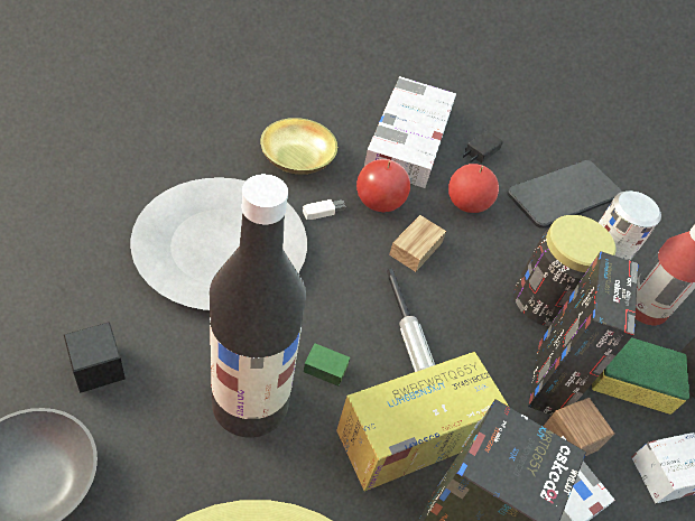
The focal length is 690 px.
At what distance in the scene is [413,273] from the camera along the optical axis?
32.18 inches

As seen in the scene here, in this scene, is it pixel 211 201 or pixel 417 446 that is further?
pixel 211 201

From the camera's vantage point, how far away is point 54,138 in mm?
874

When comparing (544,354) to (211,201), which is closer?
(544,354)

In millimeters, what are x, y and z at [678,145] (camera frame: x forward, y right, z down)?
(1051, 507, -177)

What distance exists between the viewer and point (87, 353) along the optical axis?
644mm

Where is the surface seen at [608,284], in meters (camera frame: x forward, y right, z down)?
(0.627, 0.238, 0.021)

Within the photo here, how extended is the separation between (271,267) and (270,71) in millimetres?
606

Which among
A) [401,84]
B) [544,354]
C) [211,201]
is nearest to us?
[544,354]

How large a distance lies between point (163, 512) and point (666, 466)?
47.4 cm

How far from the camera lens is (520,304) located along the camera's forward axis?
2.608 ft

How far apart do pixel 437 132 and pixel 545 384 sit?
392 mm

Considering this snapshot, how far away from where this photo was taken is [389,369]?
731 mm

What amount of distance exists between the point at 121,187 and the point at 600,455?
622 mm

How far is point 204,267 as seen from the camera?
2.543ft

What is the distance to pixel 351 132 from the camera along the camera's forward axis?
962mm

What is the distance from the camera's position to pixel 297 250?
31.38 inches

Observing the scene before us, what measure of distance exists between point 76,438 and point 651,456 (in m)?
0.547

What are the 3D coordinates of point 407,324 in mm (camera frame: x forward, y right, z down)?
(745, 65, 69)

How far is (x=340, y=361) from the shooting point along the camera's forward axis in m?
0.707

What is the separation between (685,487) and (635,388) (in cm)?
11.0

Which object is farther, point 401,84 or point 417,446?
point 401,84

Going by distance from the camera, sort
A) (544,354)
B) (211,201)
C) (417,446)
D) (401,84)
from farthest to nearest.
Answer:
(401,84)
(211,201)
(544,354)
(417,446)
